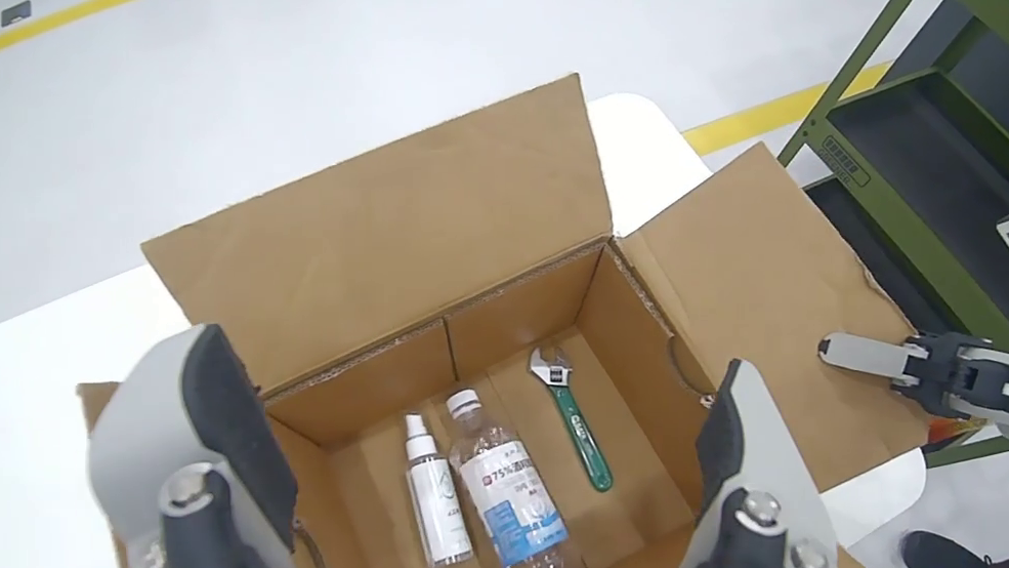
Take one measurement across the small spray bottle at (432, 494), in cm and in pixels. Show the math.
True size ≈ 12.9 cm
Opposite edges: (409, 413), (452, 564)
Size in pixels = √((452 − 409)² + (564 − 413)²) = 157 px
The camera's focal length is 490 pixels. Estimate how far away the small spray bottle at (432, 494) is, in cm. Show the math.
Distance from the camera = focal length × true size / size in pixels = 490 × 12.9 / 157 = 40.3 cm
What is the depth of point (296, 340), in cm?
29.9
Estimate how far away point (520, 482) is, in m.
0.389
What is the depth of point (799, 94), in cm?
150.4
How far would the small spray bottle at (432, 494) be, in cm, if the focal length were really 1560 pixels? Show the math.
Distance from the camera = focal length × true size / size in pixels = 1560 × 12.9 / 157 = 128.2 cm
